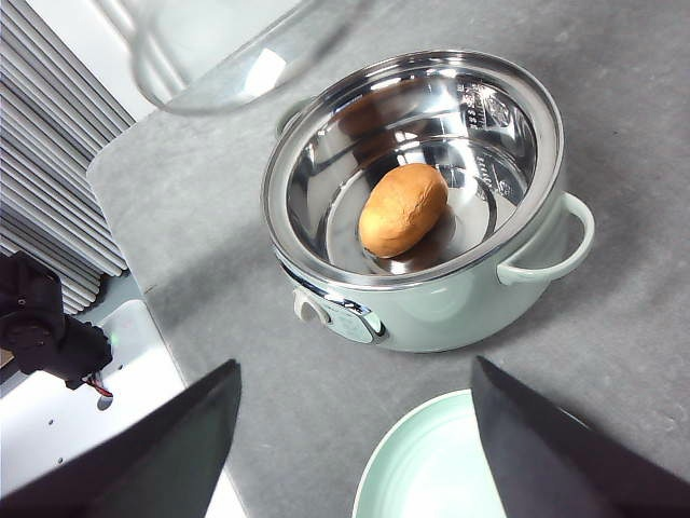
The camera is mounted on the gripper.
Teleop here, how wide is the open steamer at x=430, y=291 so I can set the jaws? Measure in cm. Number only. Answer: 21.9
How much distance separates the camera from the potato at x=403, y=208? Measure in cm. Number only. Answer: 40.2
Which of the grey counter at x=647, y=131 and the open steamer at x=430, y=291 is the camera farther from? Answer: grey counter
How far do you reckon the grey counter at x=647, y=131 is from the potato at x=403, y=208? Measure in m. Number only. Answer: 0.271
